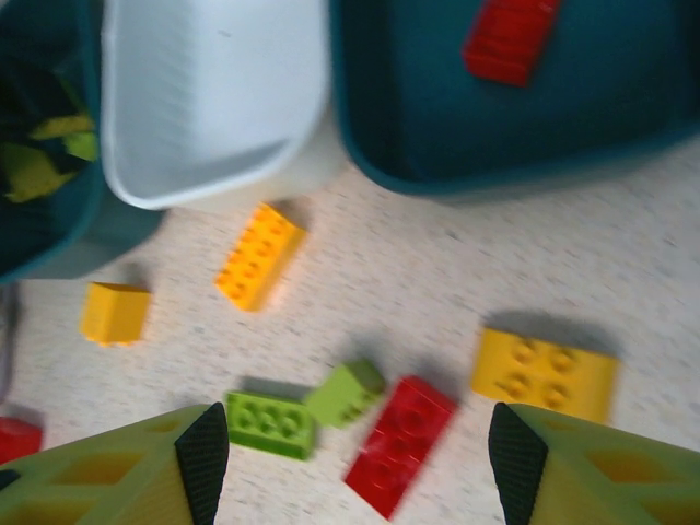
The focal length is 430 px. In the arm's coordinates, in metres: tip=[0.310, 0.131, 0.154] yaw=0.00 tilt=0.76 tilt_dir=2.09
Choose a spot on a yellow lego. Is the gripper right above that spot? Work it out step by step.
Yellow lego: at (564, 380)
Spot straight below the gripper: (471, 381)
Gap right in the picture ≈ 0.041 m
Gap up in the picture ≈ 0.001 m
Picture right, in the arm's axes = (cos(yaw), sin(yaw)) = (cos(0.00), sin(0.00)) = (1.000, 0.000)
Picture up, in the arm's axes = (-sin(yaw), cos(yaw)) = (0.000, 1.000)
Move = gap right * picture right + gap up * picture up = 0.041 * (1.000, 0.000) + 0.001 * (0.000, 1.000) = (0.041, 0.001) m
Goal = tip + move = (0.310, 0.131) + (0.041, 0.001) = (0.351, 0.132) m
Length of the move = sqrt(0.041^2 + 0.001^2) = 0.041 m
Lined up (within 0.02 m)? 0.041 >= 0.02, so no
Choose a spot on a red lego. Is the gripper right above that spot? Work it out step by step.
Red lego: at (413, 418)
Spot straight below the gripper: (471, 381)
Gap right in the picture ≈ -0.028 m
Gap up in the picture ≈ -0.018 m
Picture right, in the arm's axes = (cos(yaw), sin(yaw)) = (cos(0.00), sin(0.00)) = (1.000, 0.000)
Picture up, in the arm's axes = (-sin(yaw), cos(yaw)) = (0.000, 1.000)
Move = gap right * picture right + gap up * picture up = -0.028 * (1.000, 0.000) + (-0.018) * (0.000, 1.000) = (-0.028, -0.018) m
Goal = tip + move = (0.310, 0.131) + (-0.028, -0.018) = (0.282, 0.113) m
Length of the move = sqrt((-0.028)^2 + (-0.018)^2) = 0.033 m
Lined up (within 0.02 m)? 0.033 >= 0.02, so no
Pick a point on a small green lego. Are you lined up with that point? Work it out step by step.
Small green lego: at (356, 383)
Spot straight below the gripper: (471, 381)
Gap right in the picture ≈ -0.054 m
Gap up in the picture ≈ -0.001 m
Picture right, in the arm's axes = (cos(yaw), sin(yaw)) = (cos(0.00), sin(0.00)) = (1.000, 0.000)
Picture up, in the arm's axes = (-sin(yaw), cos(yaw)) = (0.000, 1.000)
Move = gap right * picture right + gap up * picture up = -0.054 * (1.000, 0.000) + (-0.001) * (0.000, 1.000) = (-0.054, -0.001) m
Goal = tip + move = (0.310, 0.131) + (-0.054, -0.001) = (0.256, 0.130) m
Length of the move = sqrt((-0.054)^2 + (-0.001)^2) = 0.054 m
Lined up (within 0.02 m)? 0.054 >= 0.02, so no
